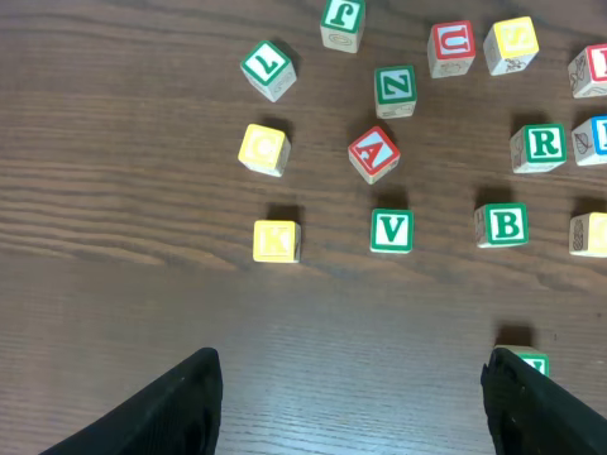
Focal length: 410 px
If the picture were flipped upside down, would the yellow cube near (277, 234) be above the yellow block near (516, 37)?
yes
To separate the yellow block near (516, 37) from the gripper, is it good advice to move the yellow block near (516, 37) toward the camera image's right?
yes
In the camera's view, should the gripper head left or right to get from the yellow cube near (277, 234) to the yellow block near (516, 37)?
right
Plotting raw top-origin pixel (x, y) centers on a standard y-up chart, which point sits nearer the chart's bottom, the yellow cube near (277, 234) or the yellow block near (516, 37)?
the yellow block
